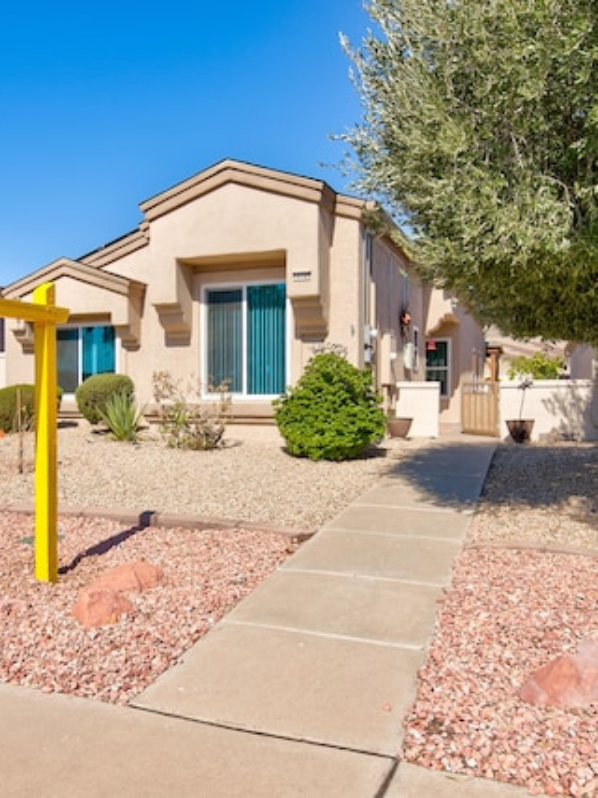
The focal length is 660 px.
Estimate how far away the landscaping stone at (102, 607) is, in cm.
420.1
